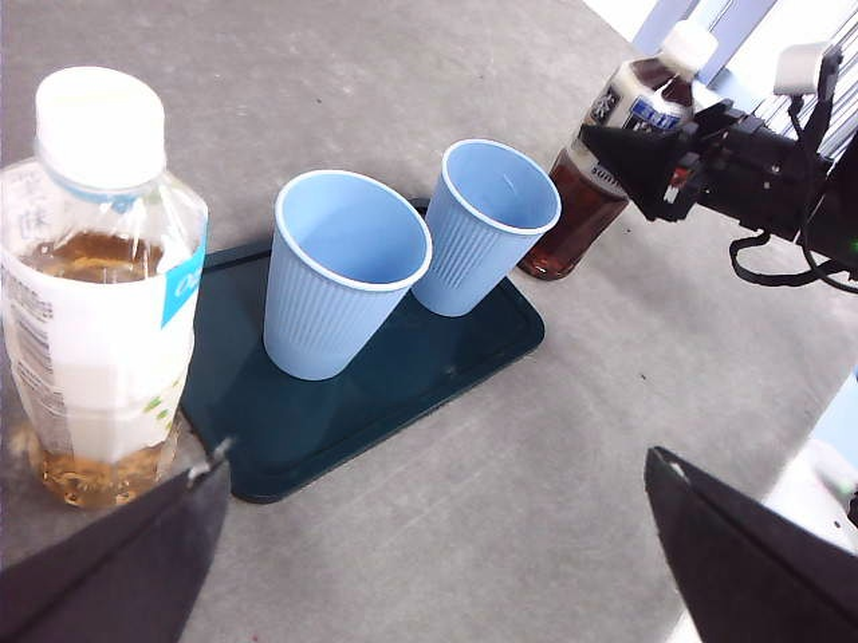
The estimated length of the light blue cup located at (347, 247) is 11.9 cm.
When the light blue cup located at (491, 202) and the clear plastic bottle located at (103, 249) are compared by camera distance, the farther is the light blue cup.
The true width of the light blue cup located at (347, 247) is 7.6 cm.
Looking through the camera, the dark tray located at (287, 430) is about 35.5 cm away.
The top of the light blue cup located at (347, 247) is 11.4 cm above the table.
